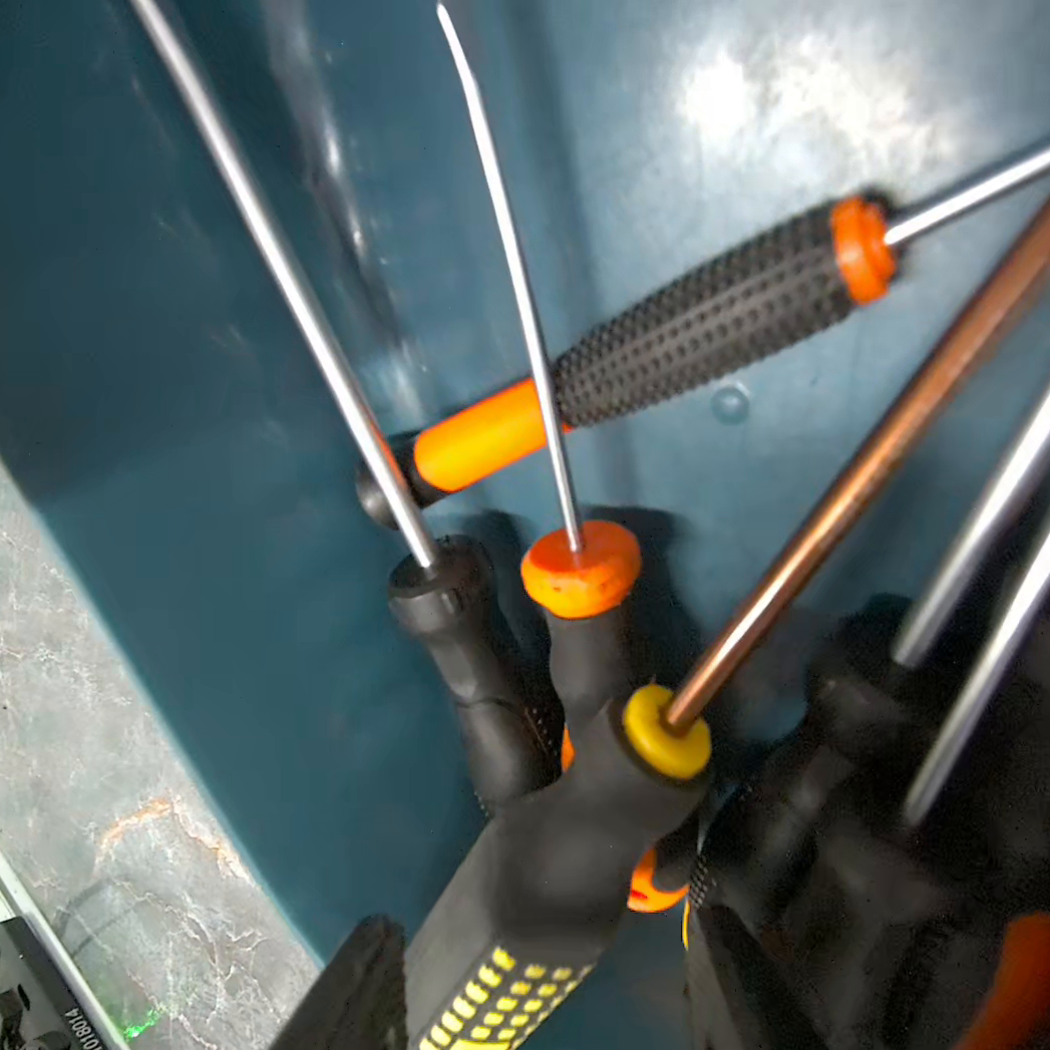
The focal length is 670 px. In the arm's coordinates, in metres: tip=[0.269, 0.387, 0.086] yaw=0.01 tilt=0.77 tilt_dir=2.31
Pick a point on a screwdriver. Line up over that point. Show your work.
Screwdriver: at (804, 273)
Going straight down, the gripper lands at: (588, 936)
Offset right in the picture ≈ 0.038 m
Offset up in the picture ≈ 0.084 m
Picture right, in the arm's axes = (cos(yaw), sin(yaw)) = (cos(0.01), sin(0.01)) = (1.000, 0.010)
Picture up, in the arm's axes = (-sin(yaw), cos(yaw)) = (-0.010, 1.000)
Move = offset right · picture right + offset up · picture up = 0.038 · (1.000, 0.010) + 0.084 · (-0.010, 1.000) = (0.037, 0.084) m
Target = tip + move = (0.269, 0.387) + (0.037, 0.084) = (0.306, 0.471) m
Length of the move = √(0.037² + 0.084²) = 0.092 m
Lined up before the move (within 0.02 m)? 0.092 ≥ 0.02, so no
